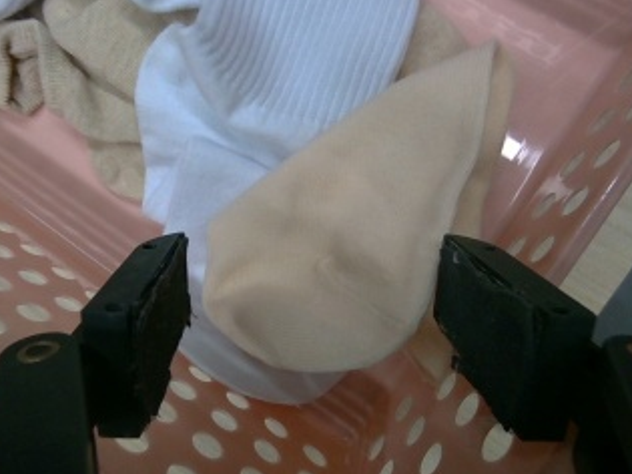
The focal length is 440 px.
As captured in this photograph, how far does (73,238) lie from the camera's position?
163 millimetres

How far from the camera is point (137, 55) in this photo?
0.14 meters

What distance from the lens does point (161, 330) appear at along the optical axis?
0.08m

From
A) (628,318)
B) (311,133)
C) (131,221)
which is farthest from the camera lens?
(131,221)

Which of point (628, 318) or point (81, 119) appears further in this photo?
point (81, 119)

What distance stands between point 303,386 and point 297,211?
61 mm

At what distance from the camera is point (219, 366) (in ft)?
0.46

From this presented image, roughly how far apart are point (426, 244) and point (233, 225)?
5.6cm

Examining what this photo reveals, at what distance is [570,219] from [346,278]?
2.34 inches

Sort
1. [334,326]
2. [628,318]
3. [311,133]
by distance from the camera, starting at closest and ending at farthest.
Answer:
[628,318]
[334,326]
[311,133]

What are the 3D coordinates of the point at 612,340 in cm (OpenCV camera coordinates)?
(4.3, 1.5, 6.7)

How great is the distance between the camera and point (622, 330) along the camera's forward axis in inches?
2.71

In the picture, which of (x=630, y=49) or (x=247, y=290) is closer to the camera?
(x=247, y=290)

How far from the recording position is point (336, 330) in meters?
0.12

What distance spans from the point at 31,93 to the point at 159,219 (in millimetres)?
78

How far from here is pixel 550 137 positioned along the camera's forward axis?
0.16 metres

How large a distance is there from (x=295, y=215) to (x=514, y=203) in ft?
0.26

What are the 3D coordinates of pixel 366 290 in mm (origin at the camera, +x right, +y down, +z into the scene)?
(13, 14, 117)

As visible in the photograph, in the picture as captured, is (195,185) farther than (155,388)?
Yes

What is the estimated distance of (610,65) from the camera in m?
0.15

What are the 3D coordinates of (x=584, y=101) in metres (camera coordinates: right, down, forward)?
(0.091, -0.046, 0.156)

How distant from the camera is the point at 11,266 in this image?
12.7 centimetres

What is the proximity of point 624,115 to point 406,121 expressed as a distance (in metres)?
0.06
